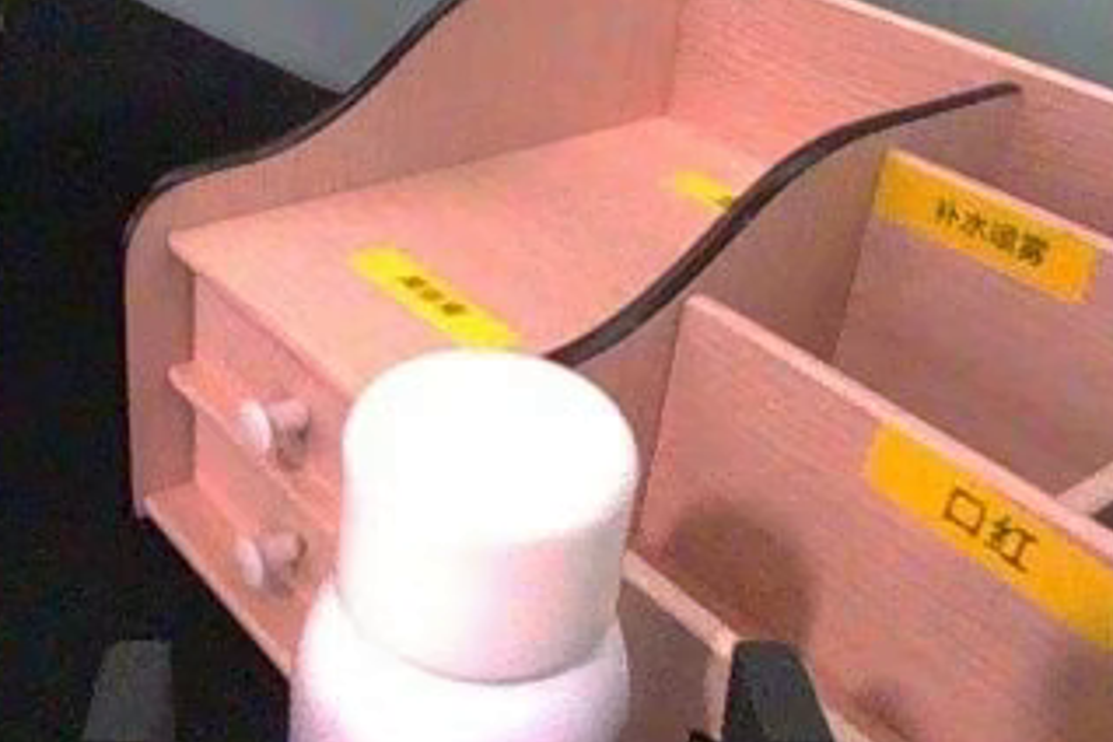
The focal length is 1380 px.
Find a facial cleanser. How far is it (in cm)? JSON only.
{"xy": [456, 708], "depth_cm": 15.9}
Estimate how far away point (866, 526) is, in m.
0.253
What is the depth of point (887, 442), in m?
0.245
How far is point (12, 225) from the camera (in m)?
0.511
